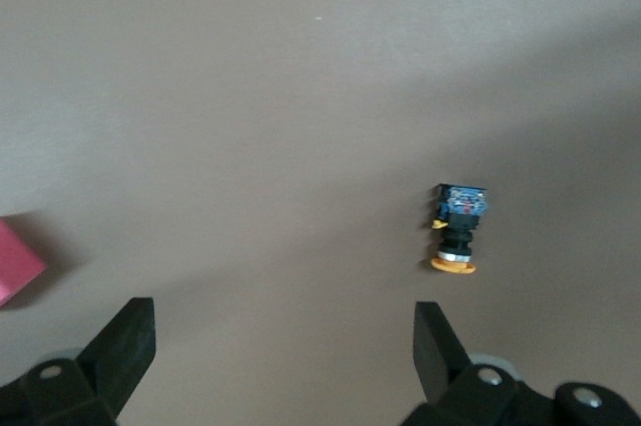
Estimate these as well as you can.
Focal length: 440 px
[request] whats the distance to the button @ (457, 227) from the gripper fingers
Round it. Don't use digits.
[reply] Twenty-six centimetres.
